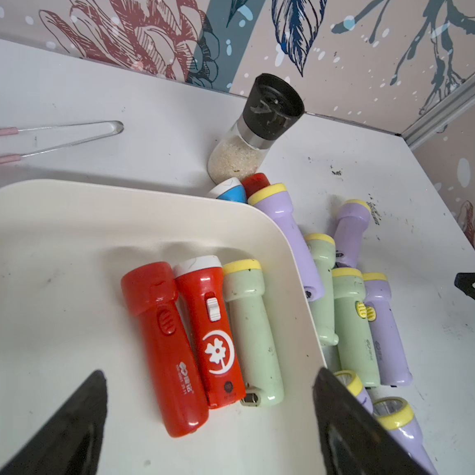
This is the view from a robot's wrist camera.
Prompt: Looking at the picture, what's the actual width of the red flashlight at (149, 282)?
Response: 3.3 cm

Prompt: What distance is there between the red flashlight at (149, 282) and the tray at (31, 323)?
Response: 9.5 cm

